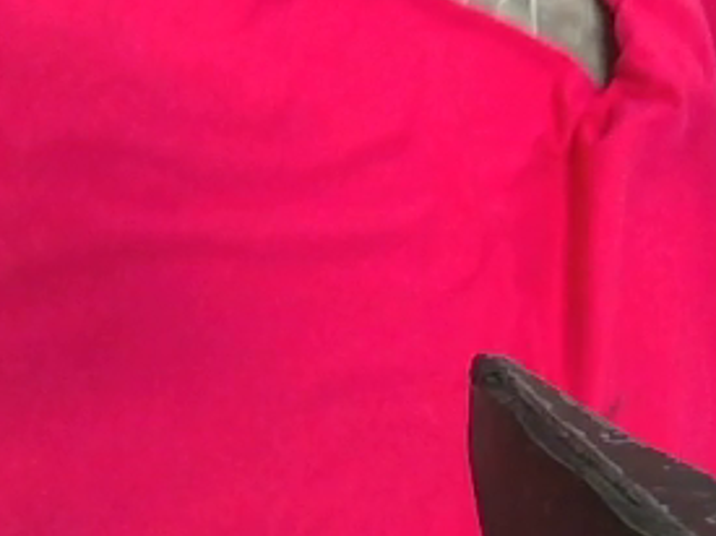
Depth-wise, which is further back, the surface at column 397, row 430 or the surface at column 68, row 55?
Answer: the surface at column 397, row 430
Give me the direct distance from the surface at column 397, row 430 to the surface at column 3, row 425.
Answer: 6 in
Please report how much more distance separates the camera from the surface at column 391, row 383 than from the surface at column 3, row 425.
Answer: 4 in
The surface at column 63, row 94 and the surface at column 371, row 128: distance?
Answer: 5 in
So how far away from us is the surface at column 371, row 128 in this picture?
Answer: 17 in
